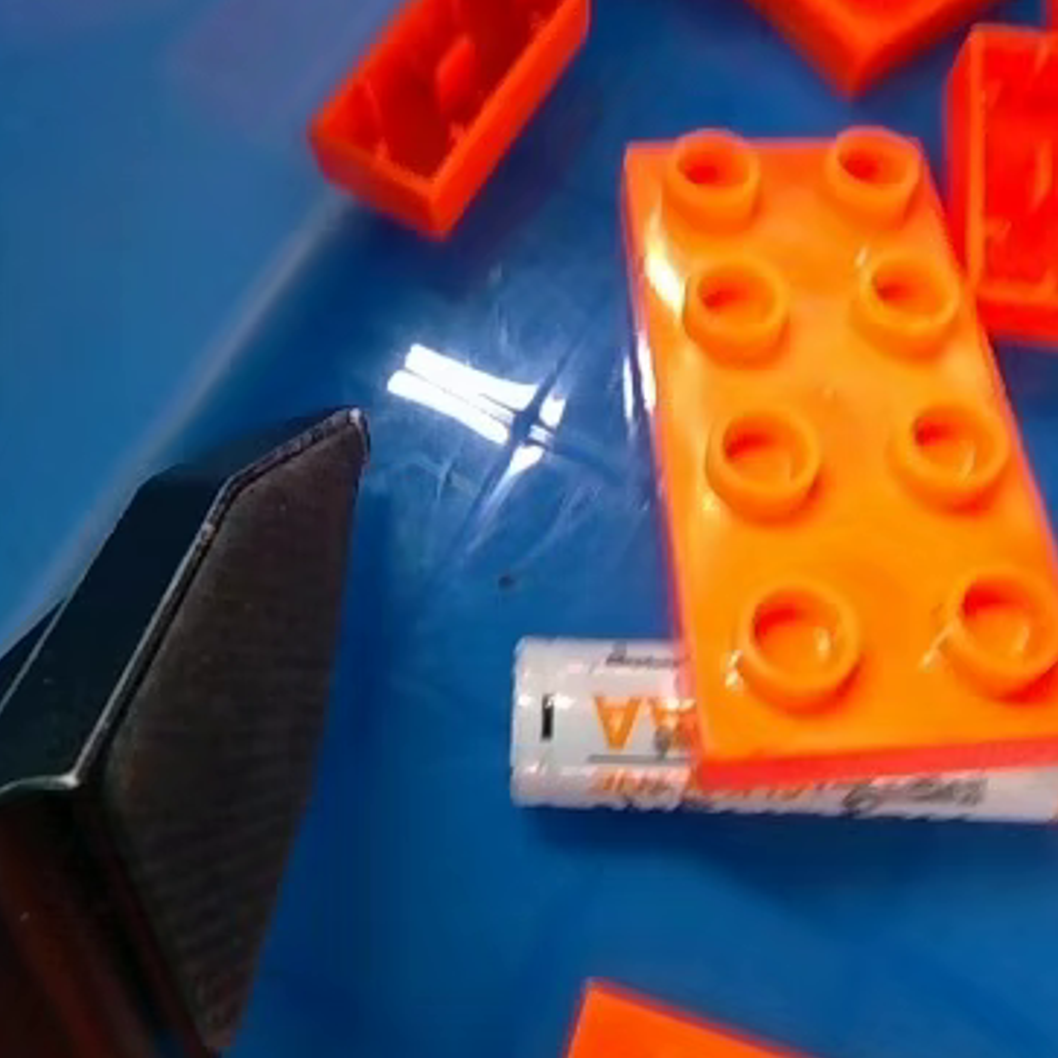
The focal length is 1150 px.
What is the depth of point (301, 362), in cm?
12.8
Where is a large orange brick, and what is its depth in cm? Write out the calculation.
Location: (870, 456)
Edge pixels: (659, 478), (1014, 430)
Apparent size = √((1014 - 659)² + (478 - 430)²) = 358 px
Physical size ≈ 3.2 cm
Distance from the camera = focal length × physical size / apparent size = 1150 × 3.2 / 358 = 10.3 cm
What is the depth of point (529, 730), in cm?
10.3
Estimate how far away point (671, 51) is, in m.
0.146
